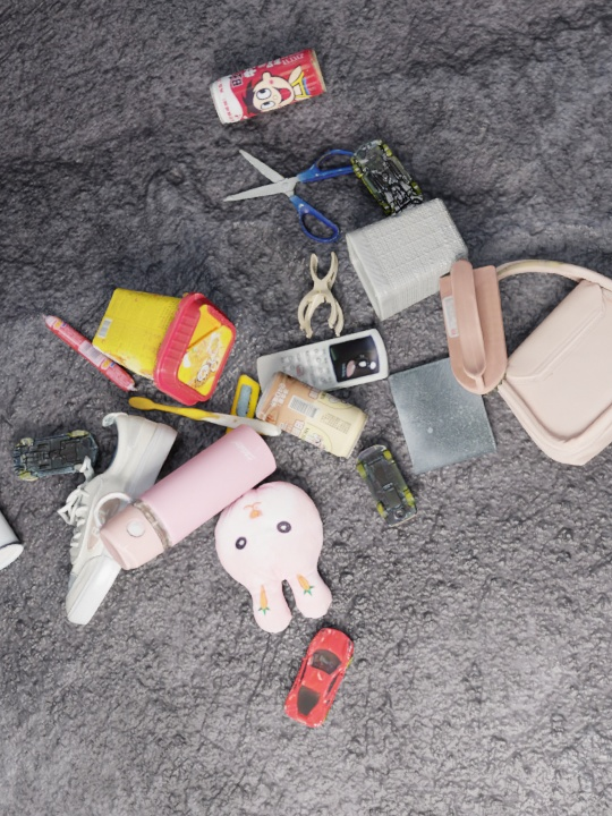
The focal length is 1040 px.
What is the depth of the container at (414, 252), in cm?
116.9
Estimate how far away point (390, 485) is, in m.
1.133
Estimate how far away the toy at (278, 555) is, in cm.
114.8
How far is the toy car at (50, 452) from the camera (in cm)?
121.9
